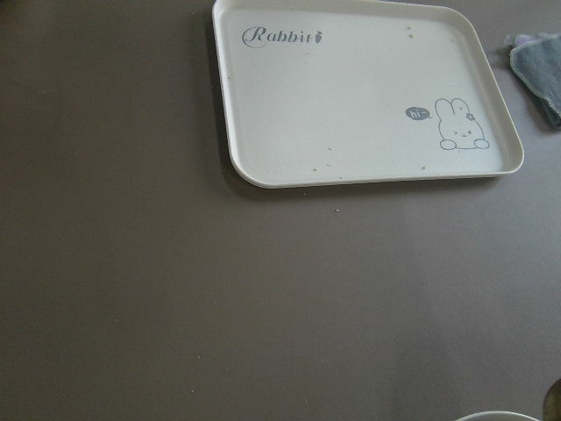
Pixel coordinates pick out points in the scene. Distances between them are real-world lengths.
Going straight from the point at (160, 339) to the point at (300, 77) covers 27.4 cm.
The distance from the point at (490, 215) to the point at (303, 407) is 25.5 cm.
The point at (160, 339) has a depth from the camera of 29.1 cm.
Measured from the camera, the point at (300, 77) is 40.6 cm away.
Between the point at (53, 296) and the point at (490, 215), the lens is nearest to the point at (53, 296).
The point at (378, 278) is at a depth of 34.6 cm.
